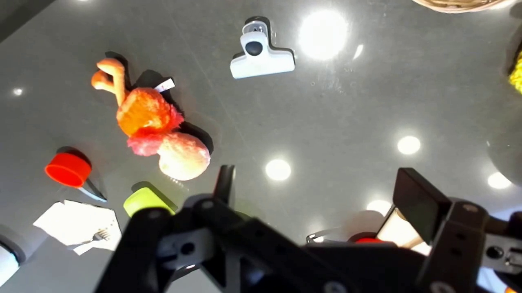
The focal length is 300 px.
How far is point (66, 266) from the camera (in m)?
0.893
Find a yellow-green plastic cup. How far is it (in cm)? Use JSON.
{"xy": [142, 200], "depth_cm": 58.9}
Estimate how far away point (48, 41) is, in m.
0.466
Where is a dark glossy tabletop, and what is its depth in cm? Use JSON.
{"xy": [347, 110], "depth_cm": 44.0}
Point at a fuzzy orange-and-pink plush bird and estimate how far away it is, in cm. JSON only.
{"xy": [148, 118], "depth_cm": 44.1}
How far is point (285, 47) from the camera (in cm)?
40.6
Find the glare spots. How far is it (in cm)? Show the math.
Location: (324, 35)
Endpoints: (299, 30), (346, 38)
Span in pixels = √((346 - 299)² + (38 - 30)²) = 48 px
Physical span ≈ 6.1 cm
Distance from the camera = focal length · physical span / span in pixels = 300 · 6.1 / 48 = 38.1 cm
